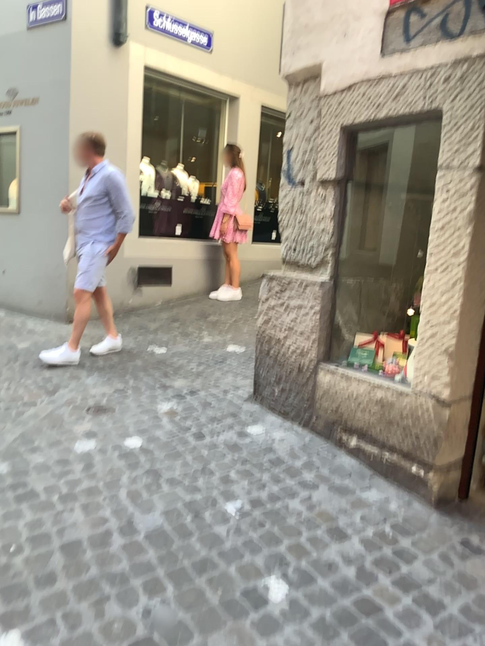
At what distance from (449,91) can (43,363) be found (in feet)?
10.6

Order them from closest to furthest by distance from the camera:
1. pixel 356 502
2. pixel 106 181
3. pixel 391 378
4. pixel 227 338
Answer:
pixel 356 502 → pixel 391 378 → pixel 106 181 → pixel 227 338

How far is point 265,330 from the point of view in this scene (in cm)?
332

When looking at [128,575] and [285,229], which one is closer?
[128,575]

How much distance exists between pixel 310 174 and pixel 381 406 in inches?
51.8

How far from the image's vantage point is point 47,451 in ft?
8.81

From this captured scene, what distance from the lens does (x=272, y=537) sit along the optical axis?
2.14 meters

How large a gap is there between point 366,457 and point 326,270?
101 cm

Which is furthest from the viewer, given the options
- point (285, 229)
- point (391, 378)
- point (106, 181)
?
point (106, 181)

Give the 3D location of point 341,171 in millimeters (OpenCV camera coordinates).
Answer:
(520, -798, 2863)

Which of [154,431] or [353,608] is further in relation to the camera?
[154,431]

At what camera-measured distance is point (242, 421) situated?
3.16 meters

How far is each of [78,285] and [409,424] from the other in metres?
2.68

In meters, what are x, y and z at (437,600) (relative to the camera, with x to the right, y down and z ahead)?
(0.68, 0.98, 1.88)

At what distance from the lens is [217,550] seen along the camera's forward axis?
80.0 inches

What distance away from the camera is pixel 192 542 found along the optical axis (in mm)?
2062

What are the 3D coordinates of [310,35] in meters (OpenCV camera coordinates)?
(0.36, -1.52, 2.86)

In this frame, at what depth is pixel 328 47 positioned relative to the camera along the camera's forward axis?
2.79 meters

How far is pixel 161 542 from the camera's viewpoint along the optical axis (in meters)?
2.05

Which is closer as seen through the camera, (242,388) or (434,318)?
(434,318)

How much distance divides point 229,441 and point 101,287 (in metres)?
1.92

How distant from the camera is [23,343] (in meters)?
4.50

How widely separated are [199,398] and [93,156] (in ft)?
6.60
